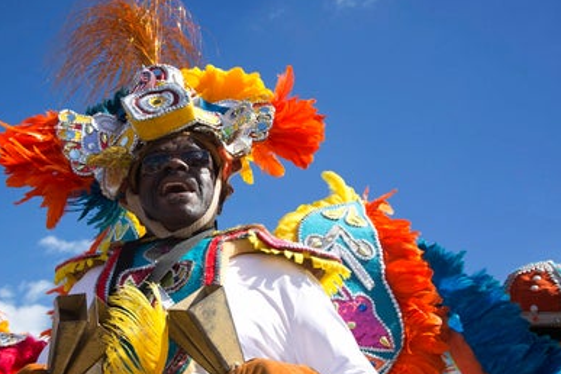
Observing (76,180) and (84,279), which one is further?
(76,180)

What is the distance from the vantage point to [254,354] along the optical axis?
1927mm

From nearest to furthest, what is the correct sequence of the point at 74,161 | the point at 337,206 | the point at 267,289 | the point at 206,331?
the point at 206,331
the point at 267,289
the point at 74,161
the point at 337,206

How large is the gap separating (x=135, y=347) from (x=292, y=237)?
145 cm

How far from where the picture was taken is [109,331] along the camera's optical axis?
1698 mm

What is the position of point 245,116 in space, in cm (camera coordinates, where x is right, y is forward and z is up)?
(-14, 263, 25)

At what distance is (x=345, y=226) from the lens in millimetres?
3072

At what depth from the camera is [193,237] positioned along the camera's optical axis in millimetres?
2251

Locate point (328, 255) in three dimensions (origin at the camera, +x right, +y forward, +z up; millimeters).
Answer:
(135, 2266, -213)

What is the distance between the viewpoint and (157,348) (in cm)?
160

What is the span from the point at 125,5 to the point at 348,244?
149 cm

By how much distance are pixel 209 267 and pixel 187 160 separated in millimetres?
482

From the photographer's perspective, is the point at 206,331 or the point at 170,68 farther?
the point at 170,68

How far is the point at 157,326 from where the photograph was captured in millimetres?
1623

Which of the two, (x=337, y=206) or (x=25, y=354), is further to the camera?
(x=25, y=354)

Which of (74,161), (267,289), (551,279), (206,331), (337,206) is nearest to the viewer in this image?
(206,331)

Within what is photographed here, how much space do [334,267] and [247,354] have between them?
0.48m

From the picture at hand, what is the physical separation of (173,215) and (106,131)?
489mm

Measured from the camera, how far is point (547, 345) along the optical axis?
320cm

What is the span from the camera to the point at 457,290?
11.3 feet

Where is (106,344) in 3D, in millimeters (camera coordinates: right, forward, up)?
(-423, 1695, -382)

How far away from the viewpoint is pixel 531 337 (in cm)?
323

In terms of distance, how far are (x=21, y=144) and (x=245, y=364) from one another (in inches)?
64.8
